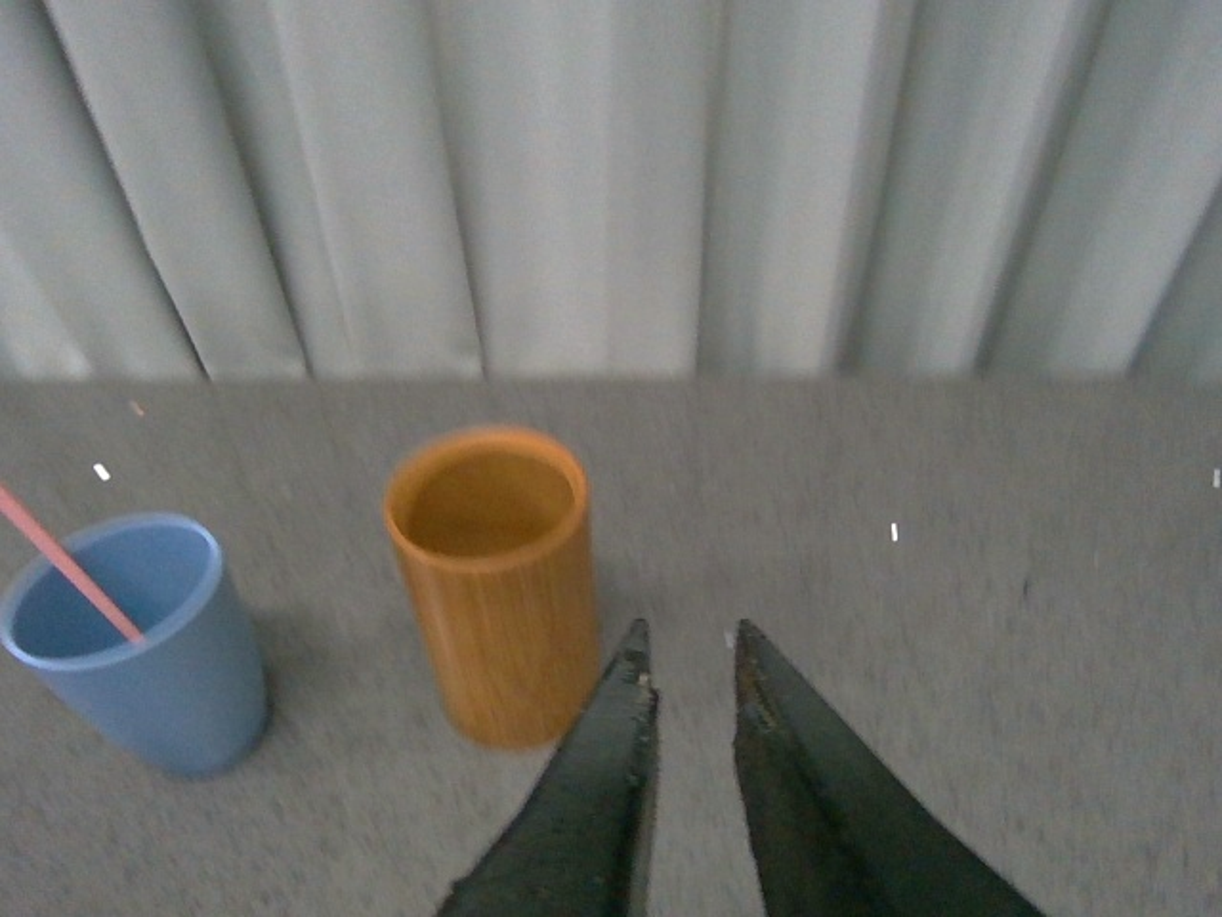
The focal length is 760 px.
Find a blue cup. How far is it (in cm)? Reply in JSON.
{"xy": [180, 696], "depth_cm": 30.3}
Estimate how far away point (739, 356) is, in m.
0.639
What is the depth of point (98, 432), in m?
0.561
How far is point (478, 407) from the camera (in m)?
0.580
